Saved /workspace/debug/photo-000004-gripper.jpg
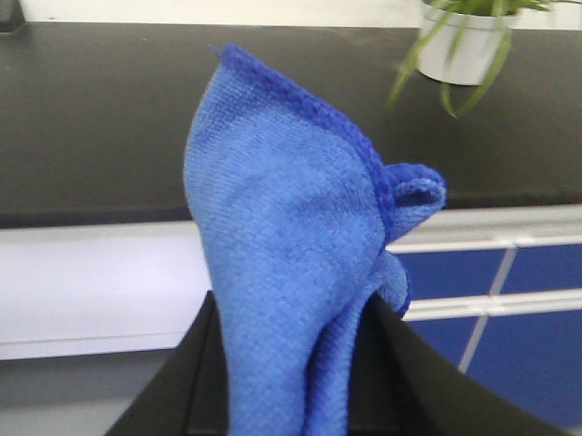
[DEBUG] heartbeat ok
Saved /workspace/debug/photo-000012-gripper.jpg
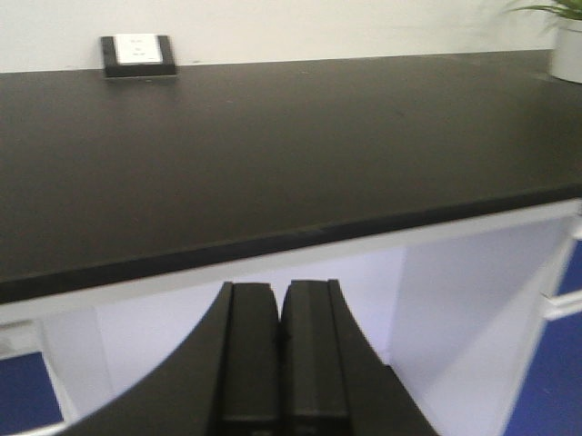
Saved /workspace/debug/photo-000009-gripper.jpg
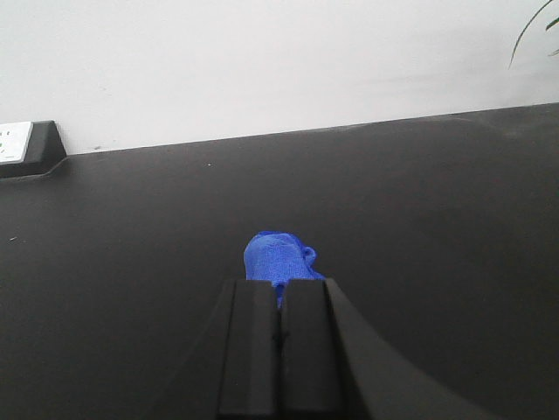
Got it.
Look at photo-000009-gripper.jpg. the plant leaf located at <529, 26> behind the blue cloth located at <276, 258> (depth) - 38.7 cm
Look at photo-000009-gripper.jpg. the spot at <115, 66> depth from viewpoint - 74.6 cm
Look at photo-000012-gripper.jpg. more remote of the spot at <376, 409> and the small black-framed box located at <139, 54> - The small black-framed box located at <139, 54>
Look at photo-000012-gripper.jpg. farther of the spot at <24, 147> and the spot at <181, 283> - The spot at <24, 147>
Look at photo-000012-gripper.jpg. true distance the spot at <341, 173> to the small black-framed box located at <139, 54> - 60.4 cm
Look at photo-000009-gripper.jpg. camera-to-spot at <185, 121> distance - 79.5 cm
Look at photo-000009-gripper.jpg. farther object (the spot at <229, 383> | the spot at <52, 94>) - The spot at <52, 94>
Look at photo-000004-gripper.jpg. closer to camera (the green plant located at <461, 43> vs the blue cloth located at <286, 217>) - The blue cloth
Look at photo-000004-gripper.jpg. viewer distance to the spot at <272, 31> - 111.5 cm
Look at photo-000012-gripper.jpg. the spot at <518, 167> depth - 59.8 cm
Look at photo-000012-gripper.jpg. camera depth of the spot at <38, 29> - 91.9 cm
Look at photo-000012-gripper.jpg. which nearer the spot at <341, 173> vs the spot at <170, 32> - The spot at <341, 173>
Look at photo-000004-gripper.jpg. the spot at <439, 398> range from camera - 7.3 cm
